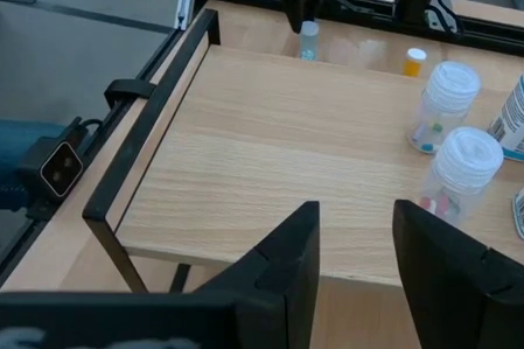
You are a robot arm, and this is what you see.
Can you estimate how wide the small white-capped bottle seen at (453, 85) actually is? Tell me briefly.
Maybe 3.1 cm.
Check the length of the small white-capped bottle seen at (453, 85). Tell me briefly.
Probably 6.4 cm.
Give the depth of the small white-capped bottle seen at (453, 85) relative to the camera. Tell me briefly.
Estimated at 23.9 cm.
